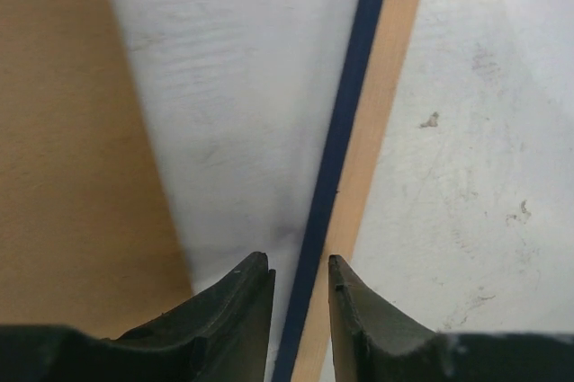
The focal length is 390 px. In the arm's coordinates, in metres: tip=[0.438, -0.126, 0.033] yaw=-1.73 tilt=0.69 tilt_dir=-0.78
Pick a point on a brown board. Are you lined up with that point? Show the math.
Brown board: pixel (57, 252)
Going straight down, the gripper lands at: (277, 240)
Offset right in the image ≈ -0.080 m
Offset up in the image ≈ 0.011 m (measured in the arm's xy plane; from this camera angle, the point appears below the landing spot)
Image right, in the arm's axes = (cos(yaw), sin(yaw)) = (cos(-1.73), sin(-1.73)) = (-0.159, -0.987)
Image up, in the arm's axes = (-sin(yaw), cos(yaw)) = (0.987, -0.159)
Move = offset right * image right + offset up * image up = -0.080 * (-0.159, -0.987) + 0.011 * (0.987, -0.159) = (0.024, 0.077) m
Goal = tip + move = (0.438, -0.126) + (0.024, 0.077) = (0.462, -0.049) m
Length of the move = sqrt(0.024^2 + 0.077^2) = 0.081 m
Lined up (within 0.02 m)? 0.081 >= 0.02, so no
